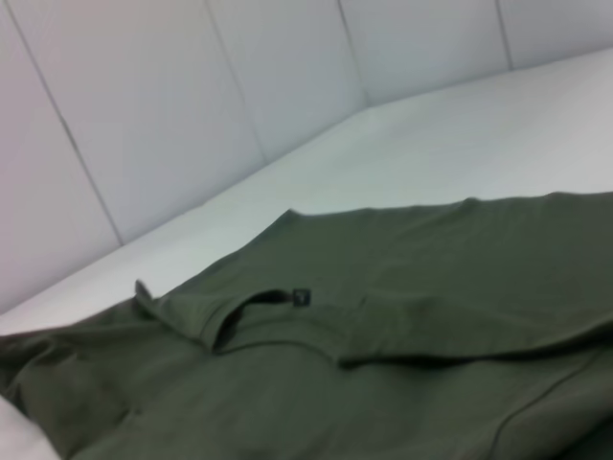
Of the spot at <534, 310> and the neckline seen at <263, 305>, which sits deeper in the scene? The neckline seen at <263, 305>.
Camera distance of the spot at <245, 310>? 53.9 cm.
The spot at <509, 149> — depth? 73.7 cm.
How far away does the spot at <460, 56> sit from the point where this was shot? 128.9 cm.
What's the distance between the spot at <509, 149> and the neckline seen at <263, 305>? 39.5 cm.
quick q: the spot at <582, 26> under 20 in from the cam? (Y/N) N.
